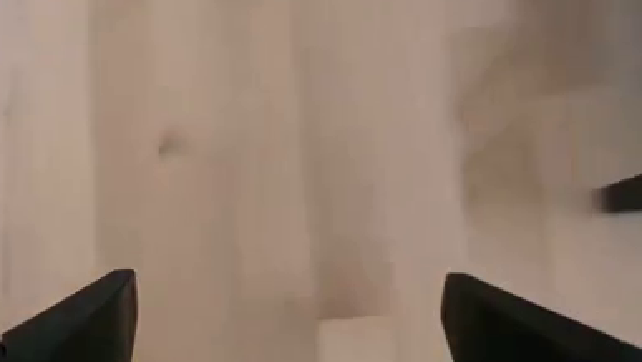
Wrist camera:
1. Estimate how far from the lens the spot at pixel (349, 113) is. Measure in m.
It's 0.349m away.
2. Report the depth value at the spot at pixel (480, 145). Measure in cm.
Looks like 34.6cm.
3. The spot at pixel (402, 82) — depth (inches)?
Depth: 13.8in.
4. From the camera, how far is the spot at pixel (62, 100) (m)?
Approximately 0.353m.
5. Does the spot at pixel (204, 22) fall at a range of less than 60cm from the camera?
Yep.
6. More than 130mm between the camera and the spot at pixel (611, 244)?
Yep.
